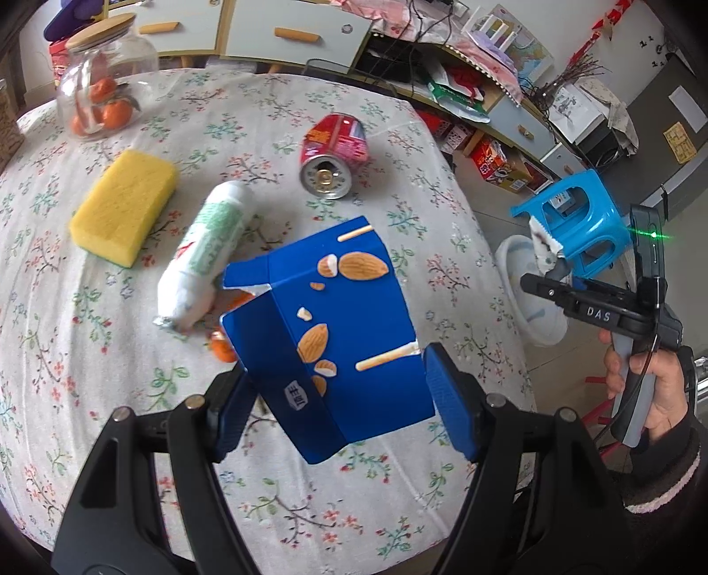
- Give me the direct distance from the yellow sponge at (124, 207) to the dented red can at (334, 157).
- 169 millimeters.
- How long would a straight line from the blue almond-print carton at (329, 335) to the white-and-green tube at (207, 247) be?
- 102 millimeters.
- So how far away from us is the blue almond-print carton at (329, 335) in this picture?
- 102 millimeters.
